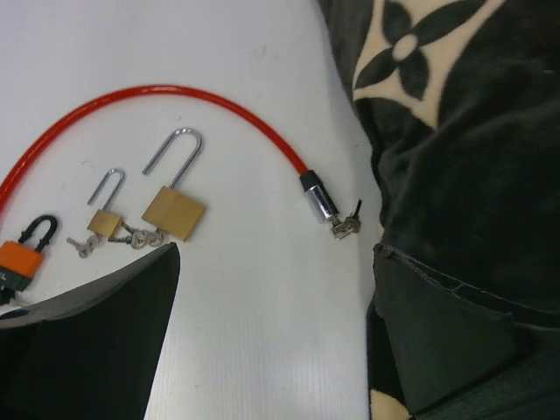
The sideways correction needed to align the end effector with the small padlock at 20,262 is 26.6 centimeters to the left.
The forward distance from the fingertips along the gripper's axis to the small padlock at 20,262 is 9.9 centimeters.
